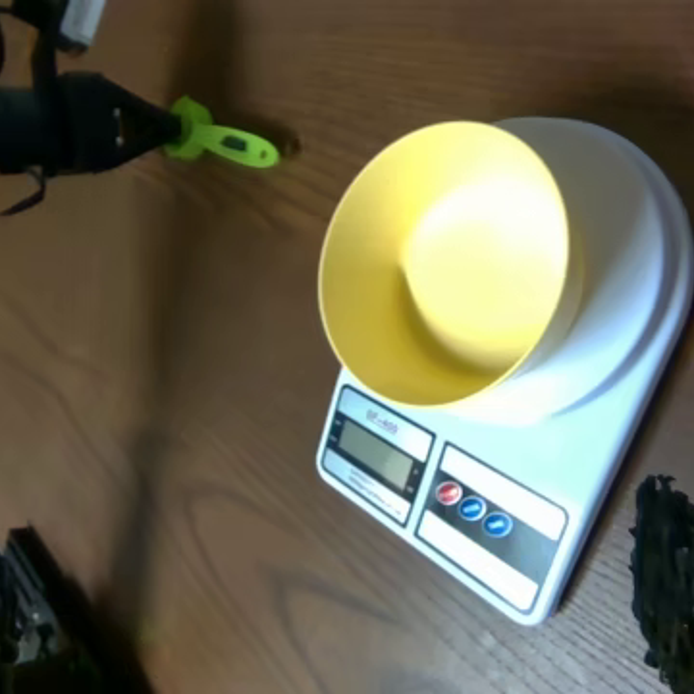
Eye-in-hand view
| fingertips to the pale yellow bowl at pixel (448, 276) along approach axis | 214 millimetres |
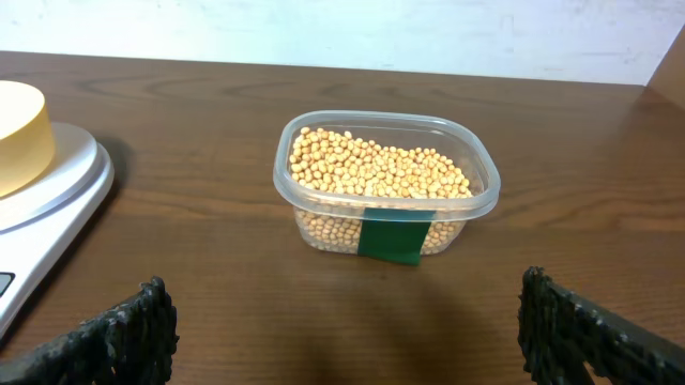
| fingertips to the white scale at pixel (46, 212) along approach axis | 148 millimetres |
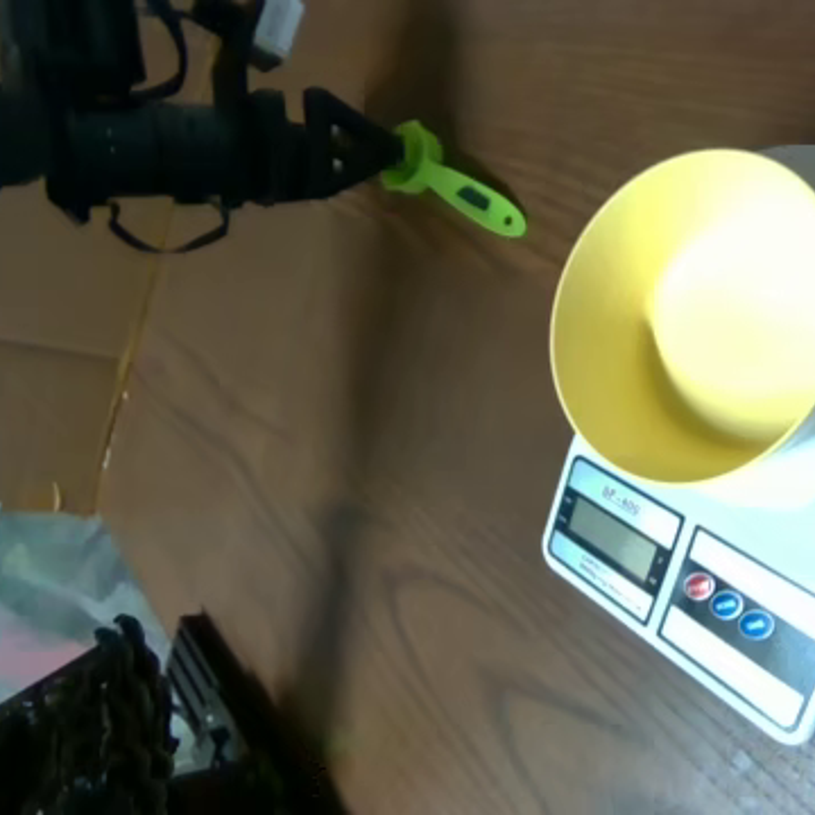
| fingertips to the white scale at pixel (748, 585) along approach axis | 166 millimetres |
